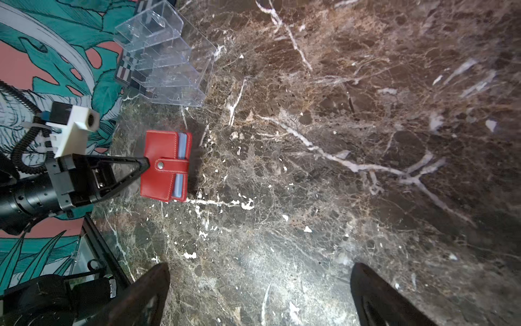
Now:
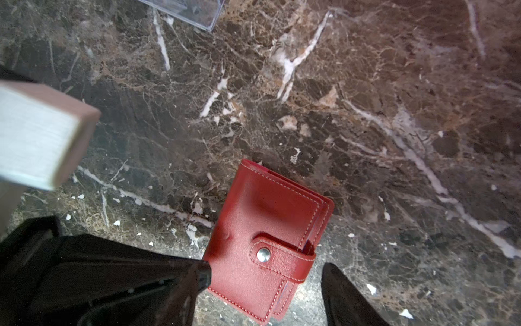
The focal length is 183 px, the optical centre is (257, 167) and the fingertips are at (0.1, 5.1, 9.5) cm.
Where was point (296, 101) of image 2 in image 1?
[236, 123]
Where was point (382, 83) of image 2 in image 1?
[271, 100]
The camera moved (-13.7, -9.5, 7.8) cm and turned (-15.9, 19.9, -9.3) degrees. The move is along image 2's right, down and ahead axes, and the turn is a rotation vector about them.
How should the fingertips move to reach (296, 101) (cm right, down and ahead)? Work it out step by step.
In image 1: (236, 123)
Lens distortion: small
Without the rotation = (236, 123) rotated by (15.9, -19.9, 9.3) degrees = (173, 45)
Shift in x = 173 - 296 = -123 px
Pixels from centre = 173 - 257 = -84 px
Depth = (focal length * move right - pixels from centre * move ahead) / shift = (183 * (-13.7) - (-84) * 7.8) / (-123) = (-2507.1 - (-655.2)) / (-123) = -1851.9 / (-123) = 15.1 cm
Right of the camera ≈ 3.2 cm
Down from the camera ≈ -5.1 cm
From the fingertips = (right, down, depth) - fingertips = (3.2, -5.1, 15.1) - (0.1, 5.1, 9.5) = (3.1, -10.2, 5.6) cm
Between the fingers? no
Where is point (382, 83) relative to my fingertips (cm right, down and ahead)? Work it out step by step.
In image 1: (271, 100)
Lens distortion: small
Without the rotation = (271, 100) rotated by (15.9, -19.9, 9.3) degrees = (221, 29)
Shift in x = 221 - 382 = -161 px
Pixels from centre = 221 - 257 = -36 px
Depth = (focal length * move right - pixels from centre * move ahead) / shift = (183 * (-13.7) - (-36) * 7.8) / (-161) = (-2507.1 - (-280.8)) / (-161) = -2226.3 / (-161) = 13.8 cm
Right of the camera ≈ 9.4 cm
Down from the camera ≈ -6.0 cm
From the fingertips = (right, down, depth) - fingertips = (9.4, -6.0, 13.8) - (0.1, 5.1, 9.5) = (9.3, -11.1, 4.3) cm
Between the fingers? no
